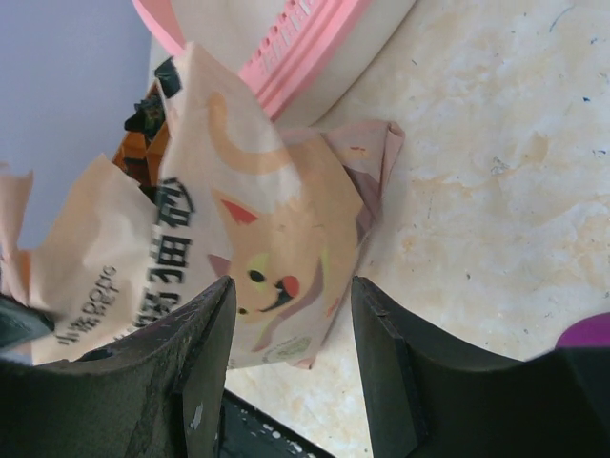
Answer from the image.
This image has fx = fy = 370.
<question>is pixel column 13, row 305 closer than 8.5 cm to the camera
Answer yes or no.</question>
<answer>no</answer>
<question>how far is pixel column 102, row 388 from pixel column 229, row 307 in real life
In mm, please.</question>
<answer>88 mm</answer>
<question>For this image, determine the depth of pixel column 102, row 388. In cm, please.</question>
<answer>4.7 cm</answer>
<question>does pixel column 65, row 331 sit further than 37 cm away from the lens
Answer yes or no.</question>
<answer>no</answer>
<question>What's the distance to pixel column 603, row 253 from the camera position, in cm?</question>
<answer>21.7 cm</answer>
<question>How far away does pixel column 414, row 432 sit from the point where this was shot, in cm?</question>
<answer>7.0 cm</answer>
